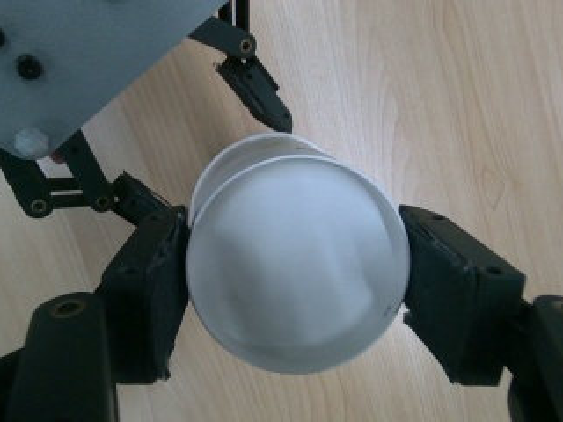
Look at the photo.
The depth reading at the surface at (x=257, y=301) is 3.5 inches.
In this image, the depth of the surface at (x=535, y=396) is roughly 2.6 inches.
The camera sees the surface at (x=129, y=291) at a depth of 2.6 inches.
